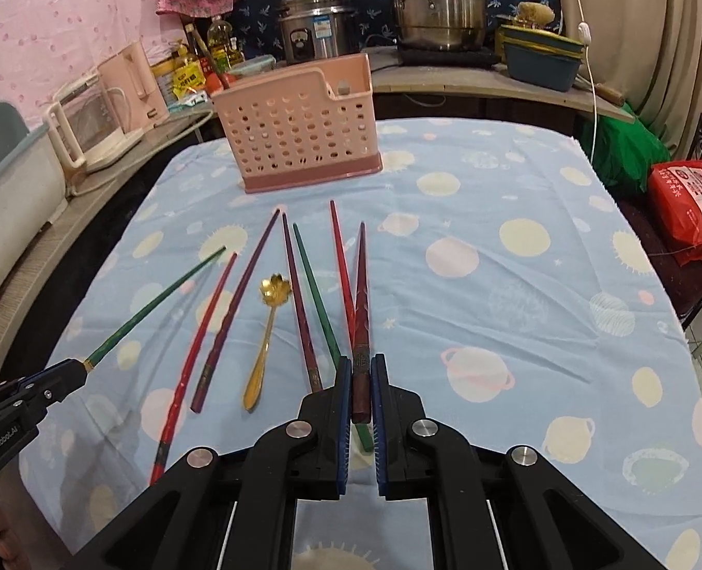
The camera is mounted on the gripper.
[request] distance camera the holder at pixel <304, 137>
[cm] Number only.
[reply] 34.5
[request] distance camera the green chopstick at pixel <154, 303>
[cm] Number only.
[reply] 28.8
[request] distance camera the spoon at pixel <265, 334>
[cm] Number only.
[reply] 24.9
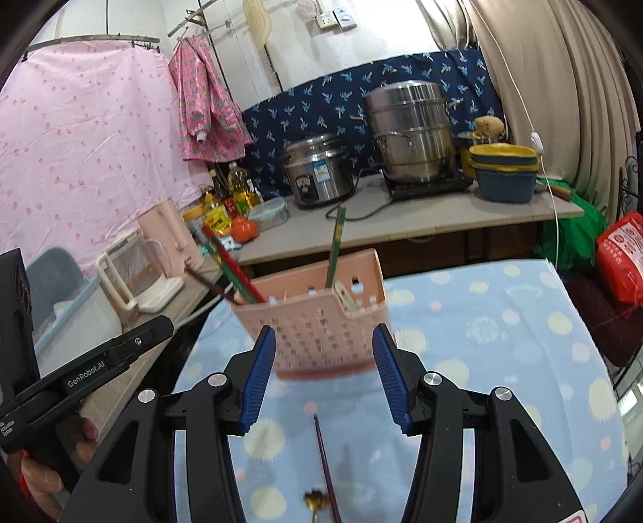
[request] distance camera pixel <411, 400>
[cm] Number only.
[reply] 6.9
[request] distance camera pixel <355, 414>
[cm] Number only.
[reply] 26.9
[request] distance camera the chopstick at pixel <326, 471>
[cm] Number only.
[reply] 21.2
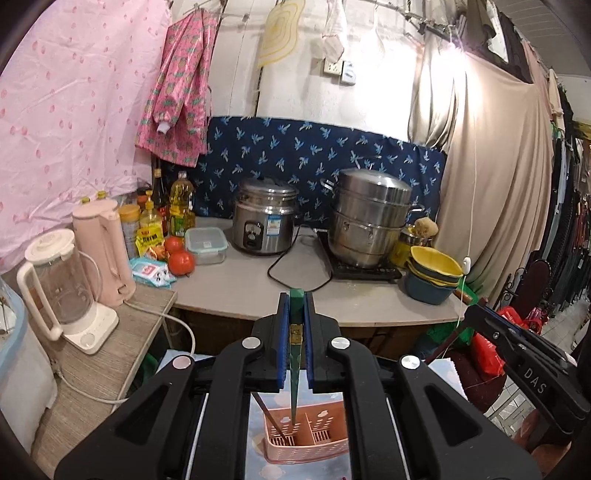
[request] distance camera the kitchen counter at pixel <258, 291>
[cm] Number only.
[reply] 65.8
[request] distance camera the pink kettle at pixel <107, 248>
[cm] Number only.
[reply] 37.3
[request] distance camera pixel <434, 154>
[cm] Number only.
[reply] 94.8
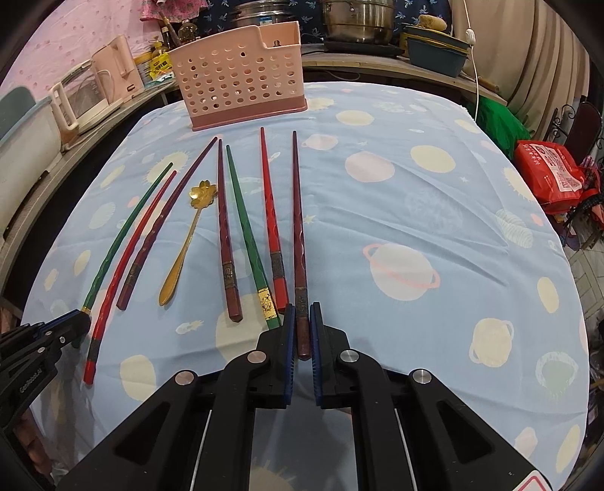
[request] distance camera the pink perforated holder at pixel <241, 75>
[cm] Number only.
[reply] 24.1
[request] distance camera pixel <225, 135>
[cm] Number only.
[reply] 27.1
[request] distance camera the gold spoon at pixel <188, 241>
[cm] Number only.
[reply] 17.0
